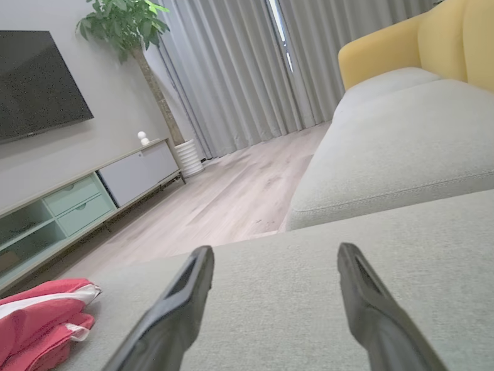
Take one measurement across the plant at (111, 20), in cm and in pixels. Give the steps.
True span: about 67.8 cm
Endpoints: (81, 20), (159, 20)
Span in the image = 159 - 81 = 78 px
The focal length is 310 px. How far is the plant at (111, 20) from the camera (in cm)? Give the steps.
Depth = focal length * true span / span in the image = 310 * 67.8 / 78 = 269.5 cm
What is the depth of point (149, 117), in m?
3.346
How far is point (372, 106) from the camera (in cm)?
118.2
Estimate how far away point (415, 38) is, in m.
2.227
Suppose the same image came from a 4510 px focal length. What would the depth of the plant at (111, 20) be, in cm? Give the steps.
Depth = focal length * true span / span in the image = 4510 * 67.8 / 78 = 3920.2 cm
